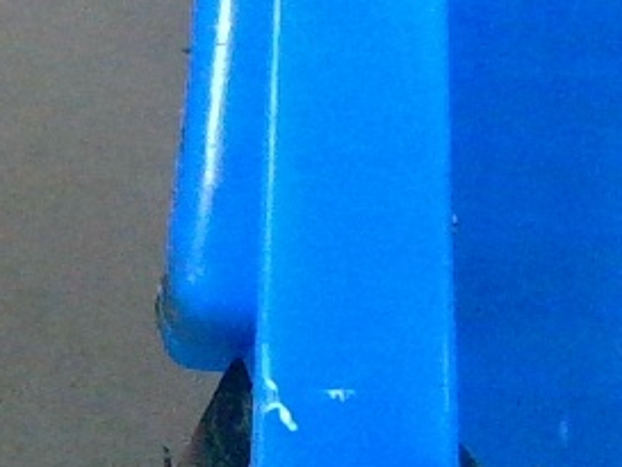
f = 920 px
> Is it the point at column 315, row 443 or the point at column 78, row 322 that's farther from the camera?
The more distant is the point at column 78, row 322.
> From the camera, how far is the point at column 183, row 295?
Somewhere near 79 millimetres.
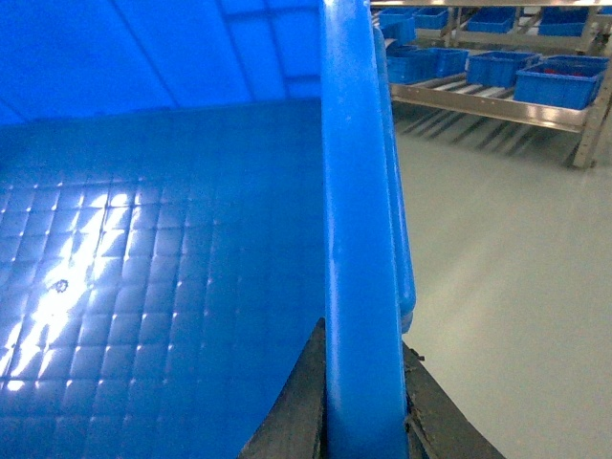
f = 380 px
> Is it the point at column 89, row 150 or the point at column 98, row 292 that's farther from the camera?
The more distant is the point at column 89, row 150.
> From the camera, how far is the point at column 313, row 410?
Somewhere near 69 millimetres.
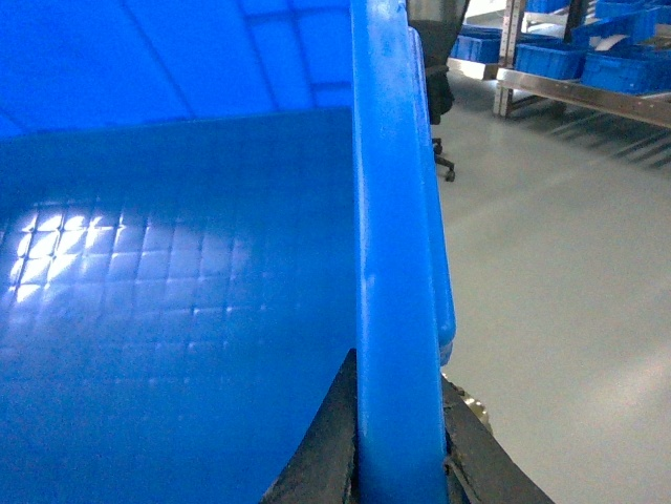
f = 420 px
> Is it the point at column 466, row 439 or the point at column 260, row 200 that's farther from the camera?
The more distant is the point at column 260, row 200.
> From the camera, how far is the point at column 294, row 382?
Somewhere near 232 millimetres.
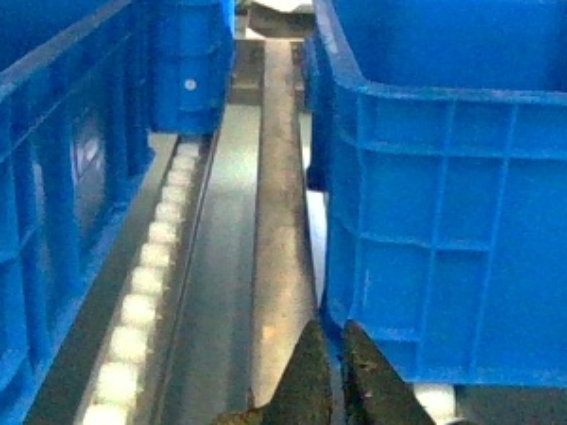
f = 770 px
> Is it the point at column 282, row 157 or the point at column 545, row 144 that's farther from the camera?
The more distant is the point at column 282, row 157.
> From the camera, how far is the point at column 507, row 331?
Somewhere near 392 millimetres.
